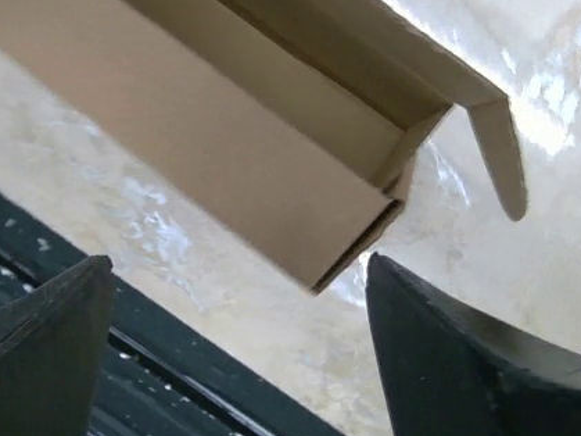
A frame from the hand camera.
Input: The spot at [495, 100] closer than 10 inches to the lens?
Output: Yes.
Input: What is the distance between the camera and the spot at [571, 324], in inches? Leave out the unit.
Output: 12.5
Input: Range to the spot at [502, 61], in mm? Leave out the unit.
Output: 282
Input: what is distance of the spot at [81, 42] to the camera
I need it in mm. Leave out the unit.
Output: 190
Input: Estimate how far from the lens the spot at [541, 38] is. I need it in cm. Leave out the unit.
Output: 27.9
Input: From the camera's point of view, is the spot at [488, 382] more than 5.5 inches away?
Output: No.
